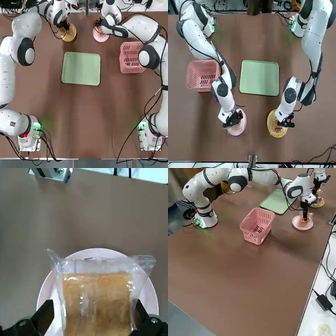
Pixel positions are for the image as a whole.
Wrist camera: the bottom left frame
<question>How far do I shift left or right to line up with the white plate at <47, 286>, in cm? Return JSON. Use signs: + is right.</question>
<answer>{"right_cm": -8.0}</answer>
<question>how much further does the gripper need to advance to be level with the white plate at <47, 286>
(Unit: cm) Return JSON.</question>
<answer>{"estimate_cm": 6.1}</answer>
